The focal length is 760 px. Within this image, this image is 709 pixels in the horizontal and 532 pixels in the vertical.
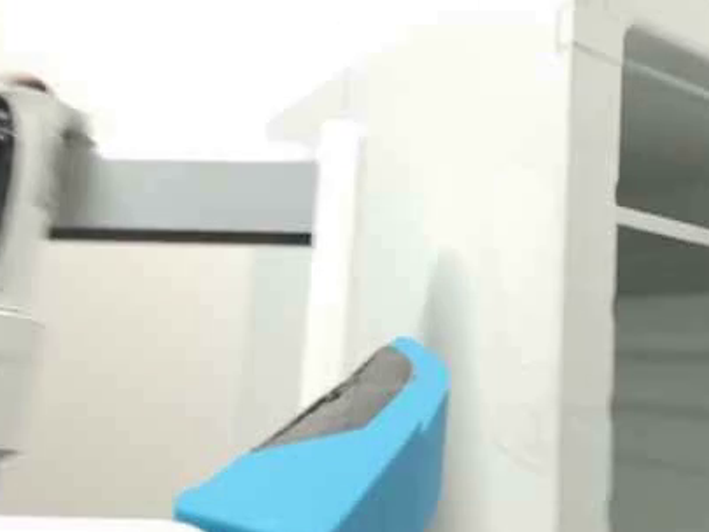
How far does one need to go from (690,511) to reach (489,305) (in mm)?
342

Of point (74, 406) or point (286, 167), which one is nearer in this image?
point (286, 167)

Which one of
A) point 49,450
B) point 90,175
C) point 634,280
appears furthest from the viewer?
point 49,450

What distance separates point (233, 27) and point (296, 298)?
851 millimetres

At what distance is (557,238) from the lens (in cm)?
32.9

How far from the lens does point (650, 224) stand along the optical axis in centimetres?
37.7

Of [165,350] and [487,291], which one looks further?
[165,350]

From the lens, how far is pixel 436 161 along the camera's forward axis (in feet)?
1.370

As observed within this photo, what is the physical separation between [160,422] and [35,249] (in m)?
0.891

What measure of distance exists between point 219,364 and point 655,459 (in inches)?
29.35

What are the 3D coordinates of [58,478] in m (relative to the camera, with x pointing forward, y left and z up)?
(1.200, 0.448, -0.325)

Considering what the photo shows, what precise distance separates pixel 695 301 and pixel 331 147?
14.97 inches

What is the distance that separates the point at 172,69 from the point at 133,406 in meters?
0.542

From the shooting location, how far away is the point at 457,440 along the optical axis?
1.221 feet

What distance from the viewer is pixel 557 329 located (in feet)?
1.057

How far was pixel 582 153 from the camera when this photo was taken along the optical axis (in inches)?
13.12

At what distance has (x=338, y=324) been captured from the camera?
32.9cm

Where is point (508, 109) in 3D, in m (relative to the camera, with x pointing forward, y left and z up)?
(0.370, -0.075, 0.077)

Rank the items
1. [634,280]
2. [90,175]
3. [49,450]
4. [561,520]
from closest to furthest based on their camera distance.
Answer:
[561,520]
[90,175]
[634,280]
[49,450]

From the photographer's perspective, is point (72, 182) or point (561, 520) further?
point (72, 182)

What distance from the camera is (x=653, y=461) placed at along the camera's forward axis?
2.030 feet

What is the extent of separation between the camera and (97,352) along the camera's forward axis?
48.18 inches

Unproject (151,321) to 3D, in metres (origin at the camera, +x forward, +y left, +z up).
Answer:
(1.225, 0.318, -0.087)
